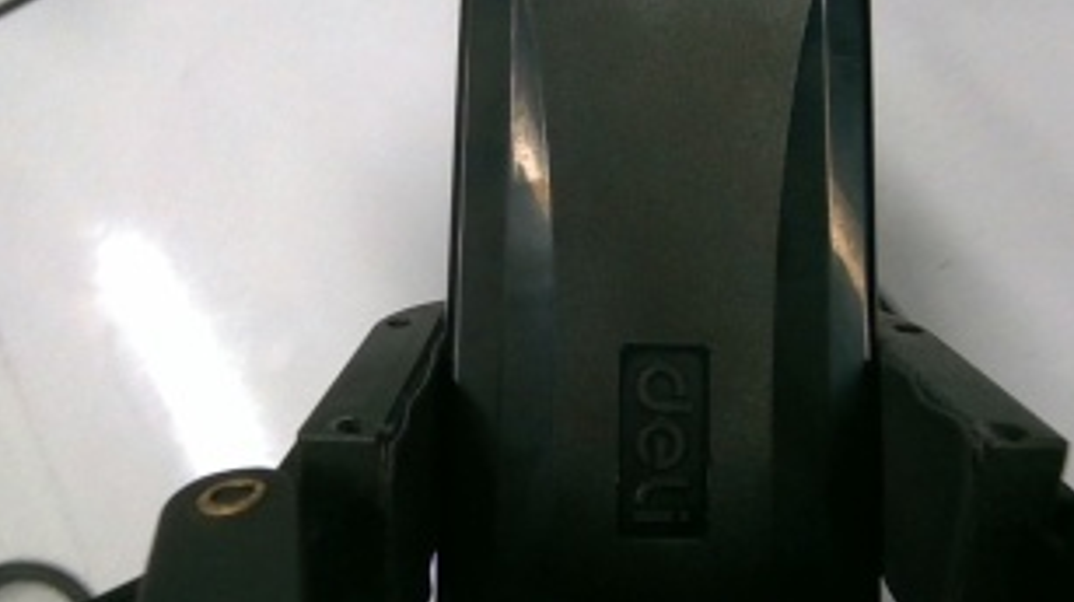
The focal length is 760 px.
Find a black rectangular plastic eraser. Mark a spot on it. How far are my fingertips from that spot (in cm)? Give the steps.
Where the fingertips would meet: at (625, 345), depth ~ 11.2 cm
Black rectangular plastic eraser: at (655, 558), depth ~ 7.2 cm
Ahead = object depth - fingertip depth = 7.2 - 11.2 = -4.0 cm
Right of the fingertips ~ 0.0 cm
Down from the fingertips ~ 1.8 cm
Distance = sqrt(ahead**2 + right**2 + down**2) = sqrt((-4.0)**2 + 0.0**2 + 1.8**2) = 4.4 cm
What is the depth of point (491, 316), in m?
0.08
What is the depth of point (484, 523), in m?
0.07
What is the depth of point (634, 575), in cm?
7.2
